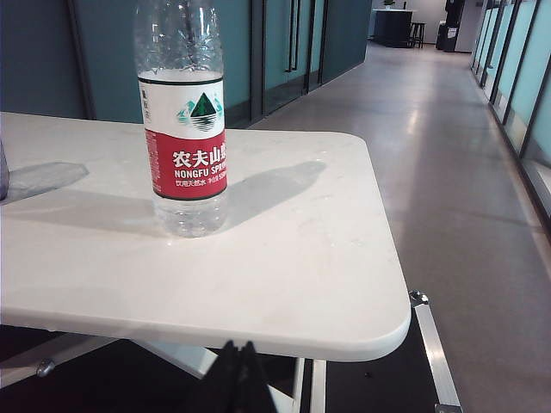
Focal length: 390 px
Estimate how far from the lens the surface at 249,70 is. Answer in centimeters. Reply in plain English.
The image puts the surface at 249,70 at a depth of 329.1 cm.
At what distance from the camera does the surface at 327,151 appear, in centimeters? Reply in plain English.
Relative to the camera, the surface at 327,151 sits at a depth of 55.2 cm.
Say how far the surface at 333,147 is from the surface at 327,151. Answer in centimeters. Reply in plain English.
The segment joining the surface at 333,147 and the surface at 327,151 has a length of 1.8 cm.
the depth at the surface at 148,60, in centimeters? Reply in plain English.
The distance between the lens and the surface at 148,60 is 26.8 cm.
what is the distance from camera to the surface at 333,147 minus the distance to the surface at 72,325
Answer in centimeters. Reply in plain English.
In this image, the surface at 333,147 is behind the surface at 72,325 by roughly 32.1 cm.
